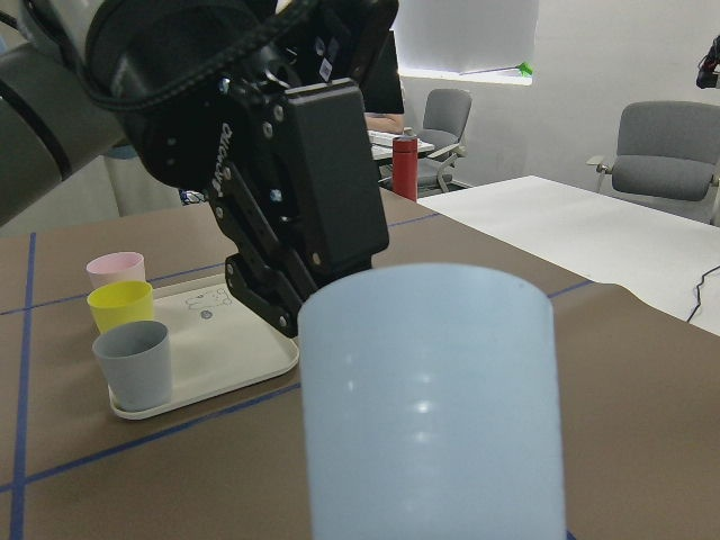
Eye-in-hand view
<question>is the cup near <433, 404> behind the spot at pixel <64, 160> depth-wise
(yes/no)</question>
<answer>No</answer>
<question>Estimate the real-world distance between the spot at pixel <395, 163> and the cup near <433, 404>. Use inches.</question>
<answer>49.0 in</answer>
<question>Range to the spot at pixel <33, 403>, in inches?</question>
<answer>23.8 in</answer>
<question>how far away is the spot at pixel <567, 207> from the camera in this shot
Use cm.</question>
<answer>149.2 cm</answer>
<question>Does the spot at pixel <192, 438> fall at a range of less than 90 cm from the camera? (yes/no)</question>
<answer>Yes</answer>
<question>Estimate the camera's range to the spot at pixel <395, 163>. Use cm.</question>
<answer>133.9 cm</answer>
